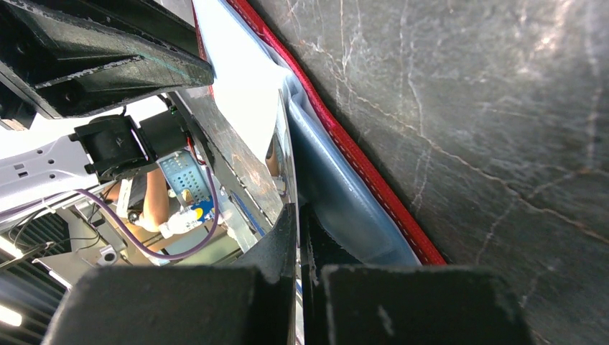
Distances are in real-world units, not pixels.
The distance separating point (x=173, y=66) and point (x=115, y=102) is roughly 0.041 metres.
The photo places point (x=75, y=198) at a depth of 0.649 metres.
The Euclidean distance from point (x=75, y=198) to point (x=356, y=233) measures 0.737 metres.
